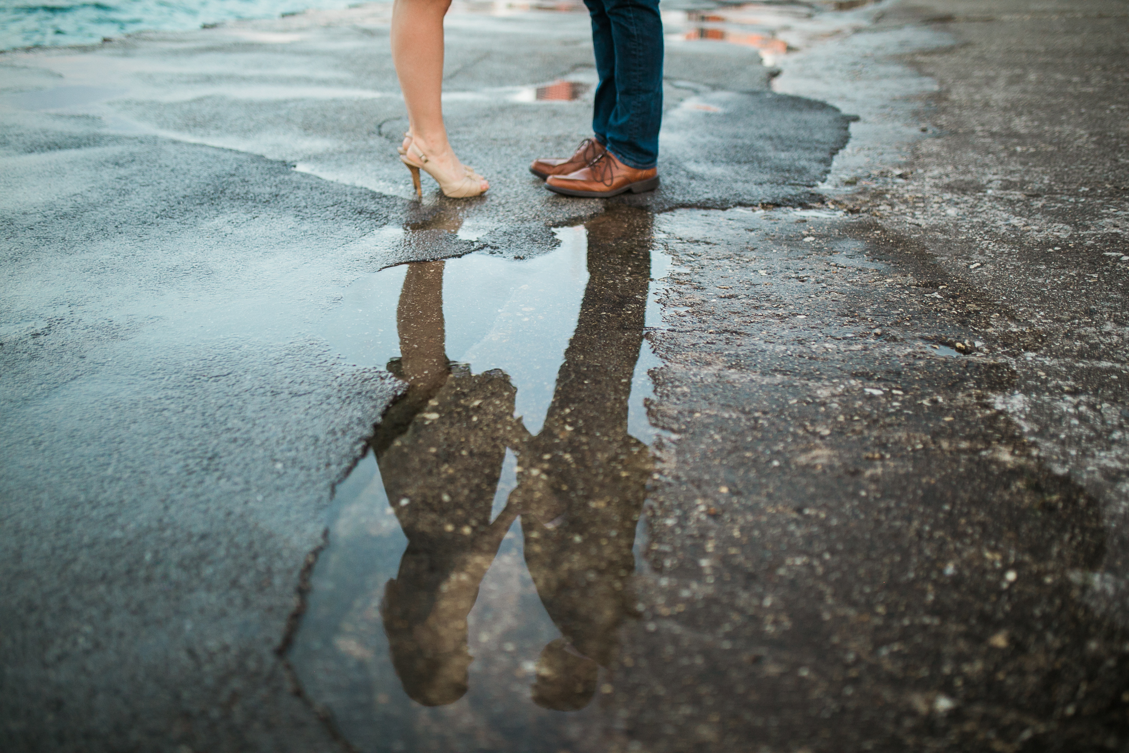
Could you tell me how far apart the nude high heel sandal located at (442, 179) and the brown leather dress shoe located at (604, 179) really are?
1.3 ft
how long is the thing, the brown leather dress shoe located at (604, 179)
0.9 ft
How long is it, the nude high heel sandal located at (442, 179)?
0.7 ft
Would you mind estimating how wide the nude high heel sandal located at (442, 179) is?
0.3 ft
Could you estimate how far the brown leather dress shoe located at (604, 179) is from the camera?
6.8 ft
